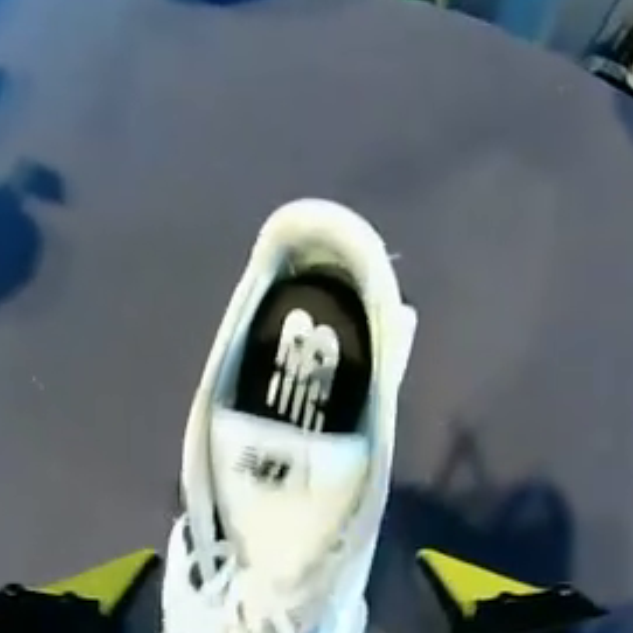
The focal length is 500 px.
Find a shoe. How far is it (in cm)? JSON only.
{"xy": [283, 498], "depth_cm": 17.0}
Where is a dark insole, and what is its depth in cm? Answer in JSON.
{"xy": [304, 351], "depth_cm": 23.7}
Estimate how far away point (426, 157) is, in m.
0.293
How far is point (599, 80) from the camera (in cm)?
29.2
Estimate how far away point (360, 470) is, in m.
0.170
